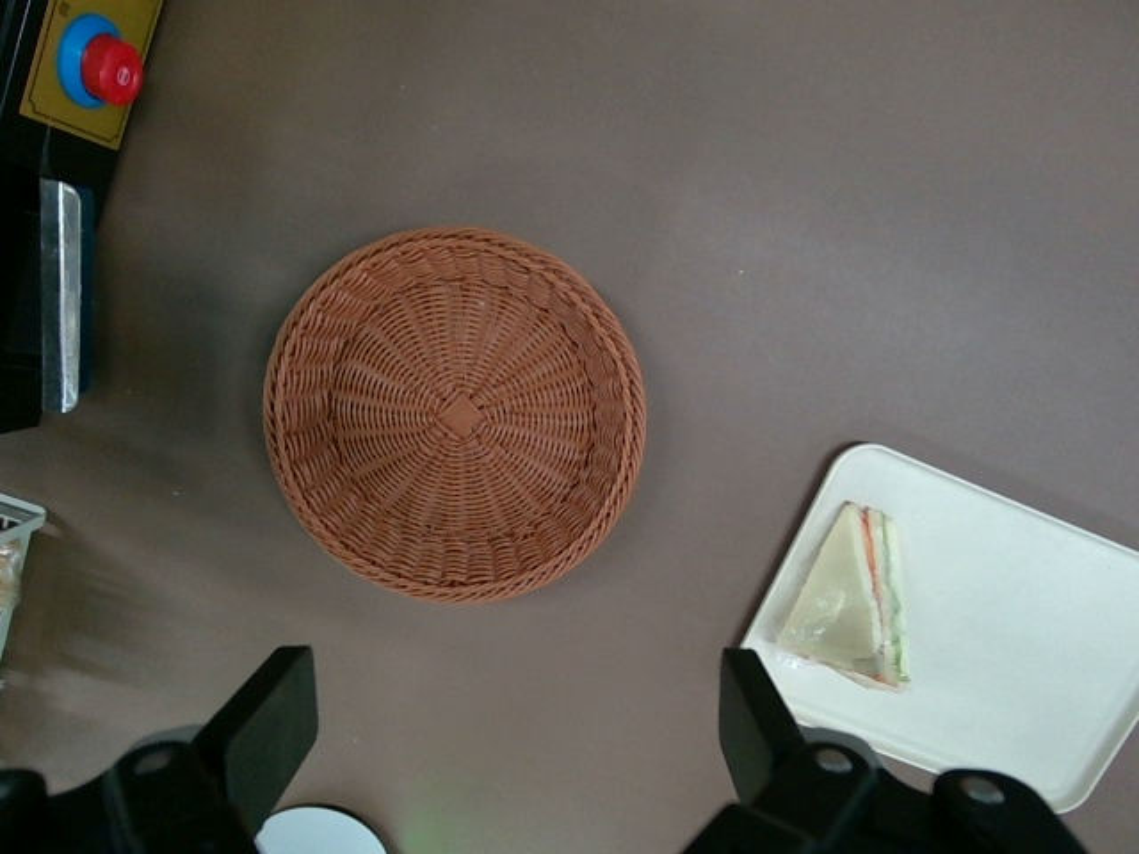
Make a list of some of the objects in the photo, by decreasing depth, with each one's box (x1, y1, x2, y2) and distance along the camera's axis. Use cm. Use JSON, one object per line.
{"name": "white rectangular tray", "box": [742, 445, 1139, 811], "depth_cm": 62.8}
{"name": "wrapped sandwich", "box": [776, 502, 909, 689], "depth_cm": 62.1}
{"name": "white plastic basket", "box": [0, 495, 46, 658], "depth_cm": 57.8}
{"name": "brown wicker basket", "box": [263, 230, 646, 601], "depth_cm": 57.4}
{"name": "red emergency stop button", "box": [80, 34, 142, 107], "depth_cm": 45.0}

